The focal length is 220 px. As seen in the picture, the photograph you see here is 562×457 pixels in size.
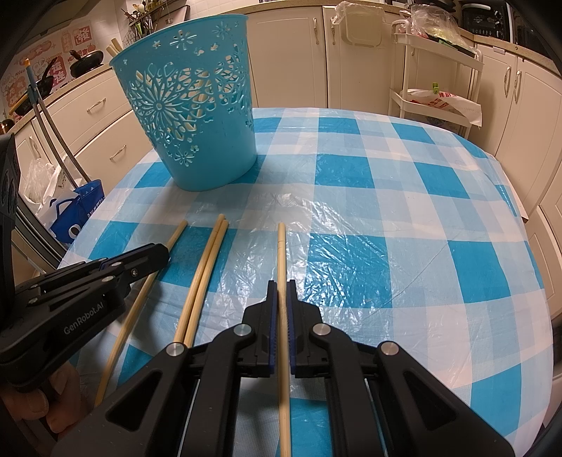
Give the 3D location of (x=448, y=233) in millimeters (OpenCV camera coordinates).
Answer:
(140, -2, 143)

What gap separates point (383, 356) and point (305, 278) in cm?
8.2

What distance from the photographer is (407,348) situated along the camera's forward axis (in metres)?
0.099

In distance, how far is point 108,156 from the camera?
86.1 centimetres

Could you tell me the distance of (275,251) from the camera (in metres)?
0.154

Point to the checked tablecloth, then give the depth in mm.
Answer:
(403, 196), 175 mm

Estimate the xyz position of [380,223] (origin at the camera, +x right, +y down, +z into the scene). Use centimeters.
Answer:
(7.9, -1.0, 16.0)

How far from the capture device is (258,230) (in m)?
0.169

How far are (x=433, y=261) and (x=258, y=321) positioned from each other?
13.1 centimetres

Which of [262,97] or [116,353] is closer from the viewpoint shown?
[116,353]

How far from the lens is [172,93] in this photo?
0.393ft

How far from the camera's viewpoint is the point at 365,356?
68mm

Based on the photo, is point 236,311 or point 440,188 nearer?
point 236,311

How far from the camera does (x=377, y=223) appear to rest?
0.524 feet

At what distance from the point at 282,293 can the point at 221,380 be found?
0.259ft

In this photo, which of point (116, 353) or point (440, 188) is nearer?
point (116, 353)

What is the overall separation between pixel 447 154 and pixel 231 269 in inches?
11.87

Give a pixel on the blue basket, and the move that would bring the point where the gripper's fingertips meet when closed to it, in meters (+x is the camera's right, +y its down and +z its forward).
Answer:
[197, 116], offset (-0.069, -0.132, 0.015)

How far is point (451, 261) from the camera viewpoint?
128 mm
